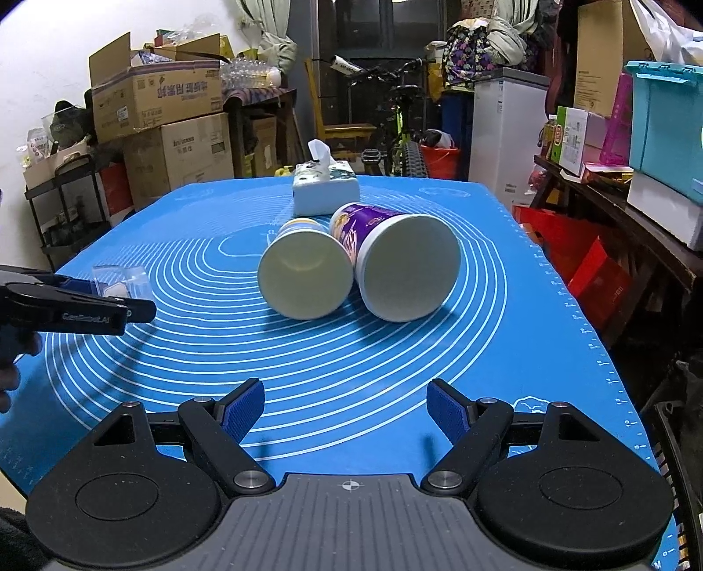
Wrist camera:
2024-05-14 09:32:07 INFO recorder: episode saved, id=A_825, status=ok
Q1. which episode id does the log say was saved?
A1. A_825

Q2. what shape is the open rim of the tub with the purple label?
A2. The rim is round.

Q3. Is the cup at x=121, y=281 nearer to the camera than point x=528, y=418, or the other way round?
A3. point x=528, y=418

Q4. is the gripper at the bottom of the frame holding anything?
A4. no, its jaws are open and empty

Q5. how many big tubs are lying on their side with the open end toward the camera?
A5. Two tubs are lying with their open ends facing the camera.

